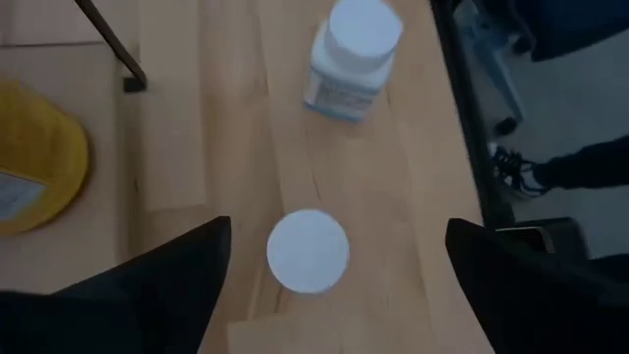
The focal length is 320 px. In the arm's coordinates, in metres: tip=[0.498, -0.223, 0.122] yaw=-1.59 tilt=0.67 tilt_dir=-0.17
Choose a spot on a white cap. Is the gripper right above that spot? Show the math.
White cap: pixel (307, 245)
Where the gripper would land: (329, 246)
Gap right in the image ≈ -0.010 m
Gap up in the image ≈ 0.001 m
Image right, in the arm's axes = (cos(yaw), sin(yaw)) = (cos(-1.59), sin(-1.59)) = (-0.019, -1.000)
Image up, in the arm's axes = (-sin(yaw), cos(yaw)) = (1.000, -0.019)
Move = gap right × image right + gap up × image up = -0.010 × (-0.019, -1.000) + 0.001 × (1.000, -0.019) = (0.001, 0.010) m
Goal = tip + move = (0.498, -0.223) + (0.001, 0.010) = (0.499, -0.213) m
Distance to move = √(0.001² + 0.010²) = 0.010 m
Lined up (within 0.02 m)? 0.010 < 0.02, so yes
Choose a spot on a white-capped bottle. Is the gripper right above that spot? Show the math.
White-capped bottle: pixel (355, 45)
Where the gripper would land: (329, 246)
Gap right in the image ≈ 0.013 m
Gap up in the image ≈ 0.101 m
Image right, in the arm's axes = (cos(yaw), sin(yaw)) = (cos(-1.59), sin(-1.59)) = (-0.019, -1.000)
Image up, in the arm's axes = (-sin(yaw), cos(yaw)) = (1.000, -0.019)
Move = gap right × image right + gap up × image up = 0.013 × (-0.019, -1.000) + 0.101 × (1.000, -0.019) = (0.101, -0.015) m
Goal = tip + move = (0.498, -0.223) + (0.101, -0.015) = (0.599, -0.238) m
Distance to move = √(0.101² + (-0.015)²) = 0.102 m
Lined up (within 0.02 m)? 0.102 ≥ 0.02, so no
